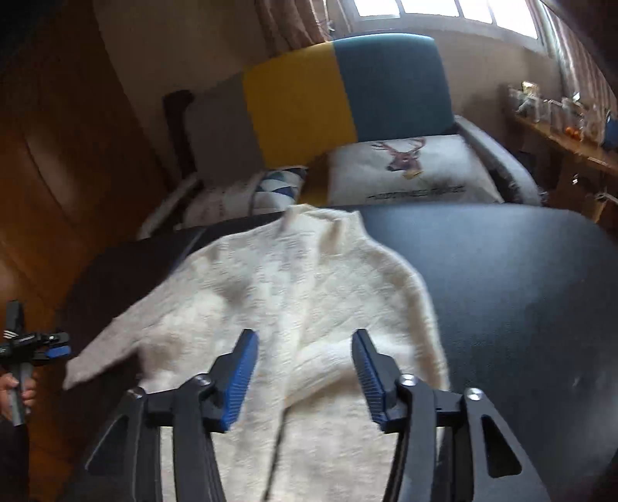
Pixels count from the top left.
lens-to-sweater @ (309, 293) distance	249 millimetres
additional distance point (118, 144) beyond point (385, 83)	384 millimetres
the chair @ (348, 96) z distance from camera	625 millimetres
